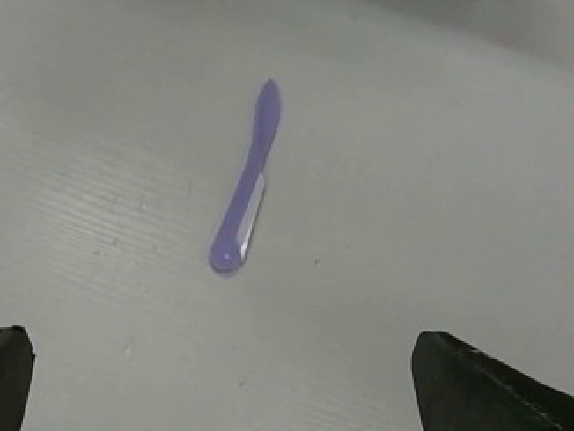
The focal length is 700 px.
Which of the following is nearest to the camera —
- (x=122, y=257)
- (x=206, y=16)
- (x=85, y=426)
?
(x=85, y=426)

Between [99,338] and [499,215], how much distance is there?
208 millimetres

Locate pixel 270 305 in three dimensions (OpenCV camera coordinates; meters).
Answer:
(-0.008, 0.042, 0.326)

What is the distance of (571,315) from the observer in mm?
354

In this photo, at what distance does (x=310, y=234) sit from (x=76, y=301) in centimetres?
11.6

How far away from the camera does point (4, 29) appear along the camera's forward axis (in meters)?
0.348

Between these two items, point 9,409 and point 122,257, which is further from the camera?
point 122,257

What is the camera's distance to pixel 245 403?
30.8 cm

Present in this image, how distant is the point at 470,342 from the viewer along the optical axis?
339 mm

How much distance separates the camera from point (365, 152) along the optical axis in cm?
36.2

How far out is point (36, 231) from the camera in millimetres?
316

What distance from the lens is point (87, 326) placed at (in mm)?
306

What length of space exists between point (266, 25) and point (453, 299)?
17.3 cm

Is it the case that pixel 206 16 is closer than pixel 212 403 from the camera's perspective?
No

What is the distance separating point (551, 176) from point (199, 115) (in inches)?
7.35

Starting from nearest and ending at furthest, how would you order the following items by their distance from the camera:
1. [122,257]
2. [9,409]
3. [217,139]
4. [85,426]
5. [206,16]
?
[9,409], [85,426], [122,257], [217,139], [206,16]

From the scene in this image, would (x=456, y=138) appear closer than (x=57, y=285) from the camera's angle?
No

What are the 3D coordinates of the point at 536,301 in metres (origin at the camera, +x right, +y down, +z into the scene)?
(0.122, 0.043, 0.353)

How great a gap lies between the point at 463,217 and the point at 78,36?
0.715ft

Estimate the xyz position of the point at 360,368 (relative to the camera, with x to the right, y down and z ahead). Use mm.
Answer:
(33, 71, 324)

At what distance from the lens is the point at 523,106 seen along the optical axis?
1.279ft

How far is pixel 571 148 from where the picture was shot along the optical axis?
0.387 metres

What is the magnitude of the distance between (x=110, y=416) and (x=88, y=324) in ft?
0.138
